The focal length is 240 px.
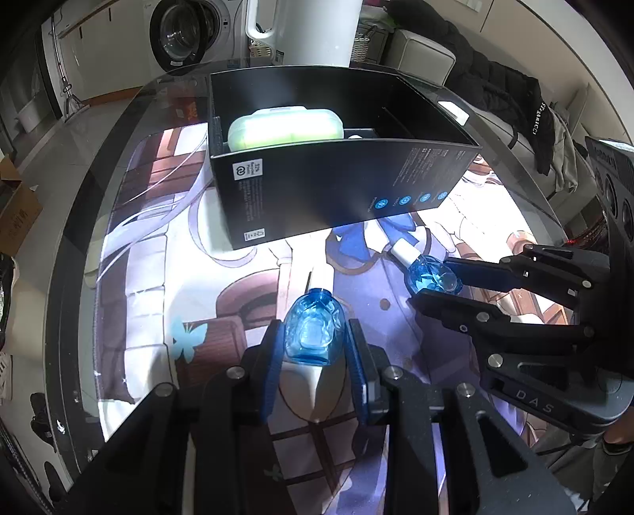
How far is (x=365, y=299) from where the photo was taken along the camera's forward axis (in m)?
0.14

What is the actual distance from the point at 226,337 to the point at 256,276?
0.133ft

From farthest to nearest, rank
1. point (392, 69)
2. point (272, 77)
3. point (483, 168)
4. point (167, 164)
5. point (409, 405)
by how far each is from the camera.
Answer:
point (392, 69), point (483, 168), point (167, 164), point (272, 77), point (409, 405)

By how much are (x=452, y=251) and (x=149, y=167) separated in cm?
27.2

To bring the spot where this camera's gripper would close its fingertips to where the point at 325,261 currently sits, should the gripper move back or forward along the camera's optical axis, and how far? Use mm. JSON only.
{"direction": "forward", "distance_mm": 23}

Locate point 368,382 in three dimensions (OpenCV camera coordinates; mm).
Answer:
(18, 40, 74)

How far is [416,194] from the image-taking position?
0.16 metres

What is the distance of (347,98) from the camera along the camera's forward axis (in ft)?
0.59

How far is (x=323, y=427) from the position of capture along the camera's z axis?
10.8 centimetres

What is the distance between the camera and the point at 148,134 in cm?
21.1

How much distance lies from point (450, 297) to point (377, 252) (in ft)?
0.20

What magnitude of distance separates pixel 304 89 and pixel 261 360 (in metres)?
0.20

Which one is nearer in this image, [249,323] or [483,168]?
[249,323]

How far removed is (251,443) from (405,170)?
17.6 cm

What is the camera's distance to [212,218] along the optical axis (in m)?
0.16

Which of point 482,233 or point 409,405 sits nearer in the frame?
point 409,405

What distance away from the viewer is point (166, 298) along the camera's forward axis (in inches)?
4.98

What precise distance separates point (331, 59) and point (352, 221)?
13.33 inches

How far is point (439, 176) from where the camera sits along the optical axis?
0.15 meters

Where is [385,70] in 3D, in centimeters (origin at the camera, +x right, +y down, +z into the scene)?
(15.6, -42.8, 39.7)

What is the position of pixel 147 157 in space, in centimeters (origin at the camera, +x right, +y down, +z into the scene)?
(-16.2, -10.1, 17.6)

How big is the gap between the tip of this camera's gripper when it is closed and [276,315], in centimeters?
2.3

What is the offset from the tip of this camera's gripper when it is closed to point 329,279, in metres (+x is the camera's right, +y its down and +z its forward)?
(0.008, -0.025, 0.008)

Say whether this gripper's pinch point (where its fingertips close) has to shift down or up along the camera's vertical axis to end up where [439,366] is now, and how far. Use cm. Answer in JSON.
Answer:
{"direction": "down", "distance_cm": 3.1}

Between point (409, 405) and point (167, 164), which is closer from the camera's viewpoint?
point (409, 405)

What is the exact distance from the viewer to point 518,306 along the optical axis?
161mm

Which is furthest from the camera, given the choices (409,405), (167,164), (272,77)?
(167,164)
